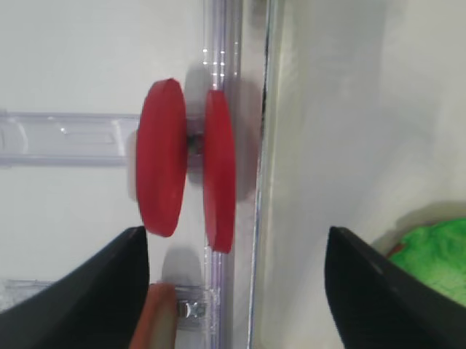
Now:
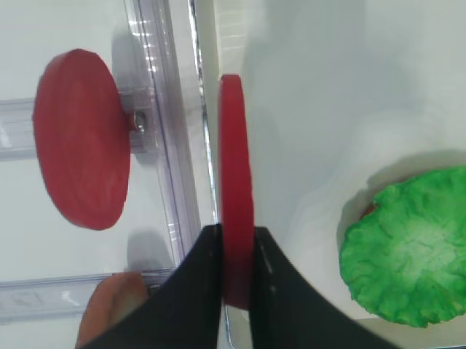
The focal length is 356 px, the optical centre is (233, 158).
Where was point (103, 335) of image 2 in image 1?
on the gripper
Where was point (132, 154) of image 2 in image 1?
[187, 174]
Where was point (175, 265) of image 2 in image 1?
[204, 282]
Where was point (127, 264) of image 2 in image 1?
[161, 276]
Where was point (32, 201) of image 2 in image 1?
[86, 206]
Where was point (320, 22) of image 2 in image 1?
[368, 77]
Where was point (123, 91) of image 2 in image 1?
[189, 116]
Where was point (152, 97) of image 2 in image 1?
hidden
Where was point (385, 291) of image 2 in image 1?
hidden
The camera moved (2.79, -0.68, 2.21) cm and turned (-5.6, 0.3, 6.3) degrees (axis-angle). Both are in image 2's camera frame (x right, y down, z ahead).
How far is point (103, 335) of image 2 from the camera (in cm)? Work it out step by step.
In image 1: it moves with the camera, so can't triangulate
Estimated depth ≈ 6.2 cm
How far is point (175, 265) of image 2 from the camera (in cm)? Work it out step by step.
In image 1: (204, 282)
Lens distortion: small
Without the rotation = (204, 282) rotated by (5.6, -0.3, -6.3) degrees = (215, 247)
Disparity in x = 215 − 175 = 40 px
Pixels from centre = 215 − 233 = -18 px
Depth = (focal length × move right − pixels from centre × move ahead) / disparity = (356 × 2.79 − (-18) × 2.21) / 40 = (993.24 − (-39.78)) / 40 = 1033.02 / 40 = 25.8 cm
